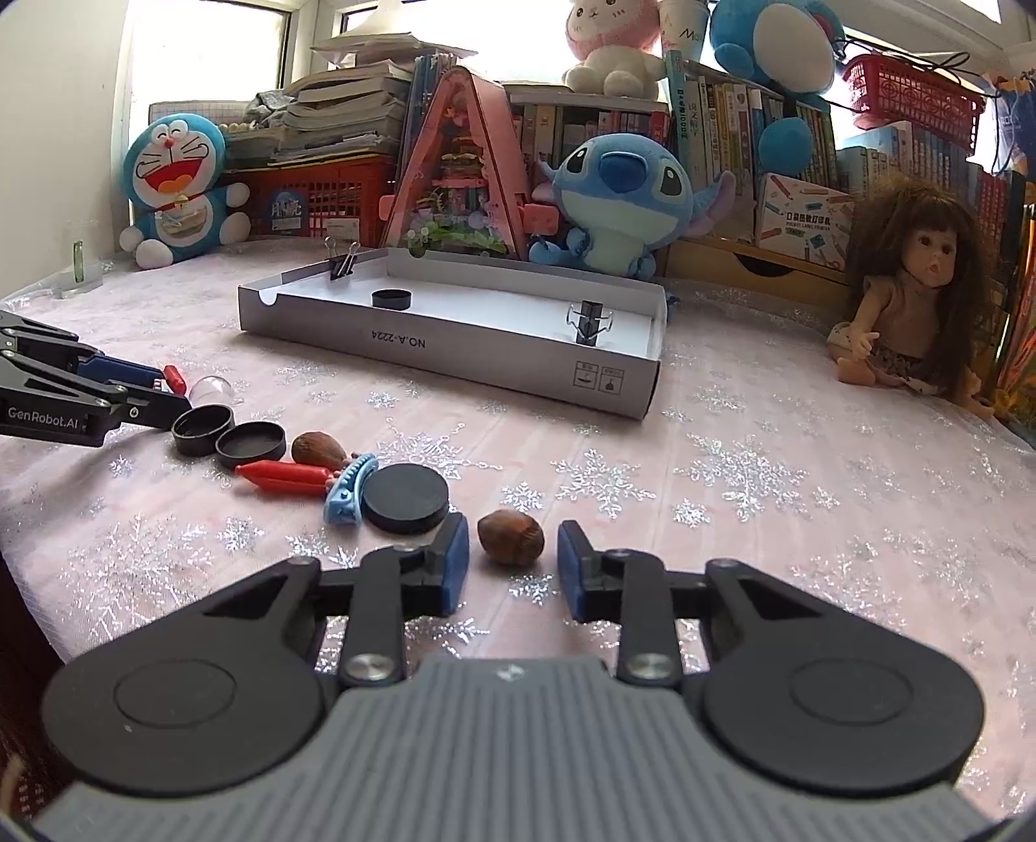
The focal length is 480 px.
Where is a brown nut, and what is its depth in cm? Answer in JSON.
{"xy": [512, 536], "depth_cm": 15.9}
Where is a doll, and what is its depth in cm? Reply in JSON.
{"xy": [915, 276], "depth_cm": 34.9}
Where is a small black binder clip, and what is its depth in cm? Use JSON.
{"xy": [588, 326], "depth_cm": 34.1}
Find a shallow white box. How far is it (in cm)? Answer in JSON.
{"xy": [491, 311], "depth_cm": 41.5}
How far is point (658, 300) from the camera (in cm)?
42.9
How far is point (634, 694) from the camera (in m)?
0.051
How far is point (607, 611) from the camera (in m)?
0.095
